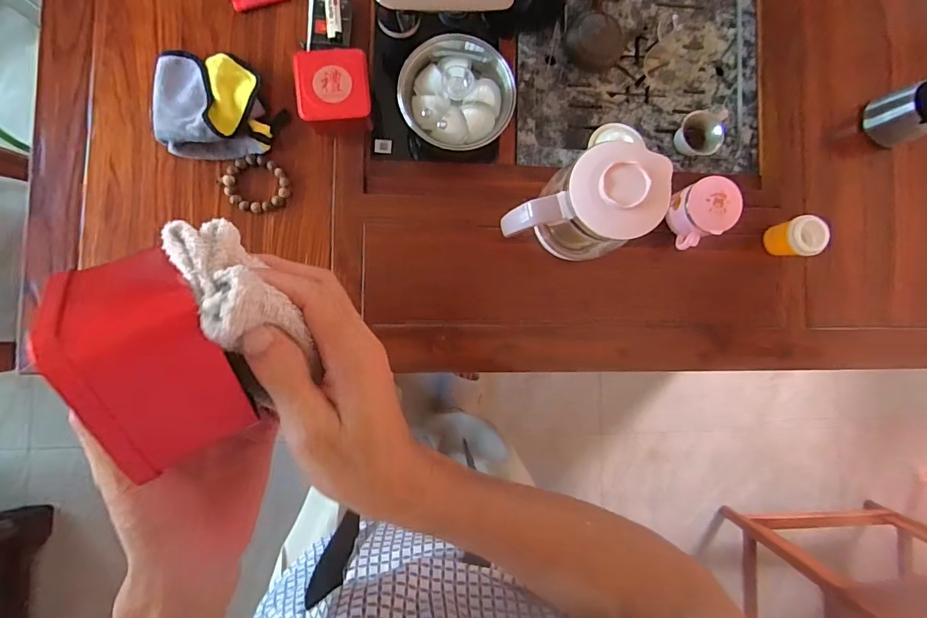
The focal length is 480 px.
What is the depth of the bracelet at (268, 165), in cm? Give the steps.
Endpoints: (219, 183), (290, 183)
Real size ~ 10.3 cm
Apparent size = 290 - 219 = 71 px
Depth = focal length * real size / apparent size = 480 * 10.3 / 71 = 69.6 cm
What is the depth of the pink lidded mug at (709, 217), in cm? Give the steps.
Endpoints: (667, 226), (741, 192)
Real size ~ 12.1 cm
Apparent size = sqrt((741 - 667)**2 + (226 - 192)**2) = 81 px
Depth = focal length * real size / apparent size = 480 * 12.1 / 81 = 71.7 cm
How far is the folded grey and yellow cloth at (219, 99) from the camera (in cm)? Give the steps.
Endpoints: (151, 115), (288, 115)
Real size ~ 19.3 cm
Apparent size = 288 - 151 = 137 px
Depth = focal length * real size / apparent size = 480 * 19.3 / 137 = 67.6 cm
